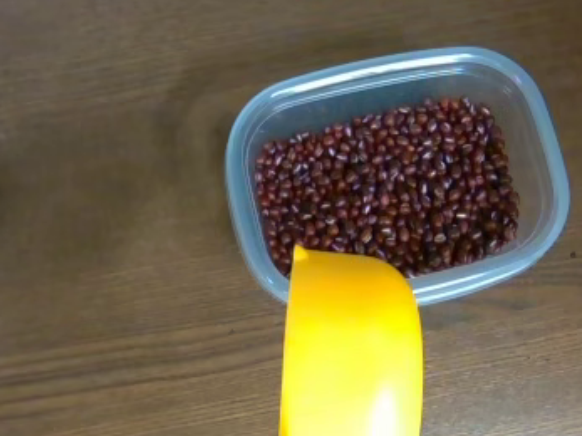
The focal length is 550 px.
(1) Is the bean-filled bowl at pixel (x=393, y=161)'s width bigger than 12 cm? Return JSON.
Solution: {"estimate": true}
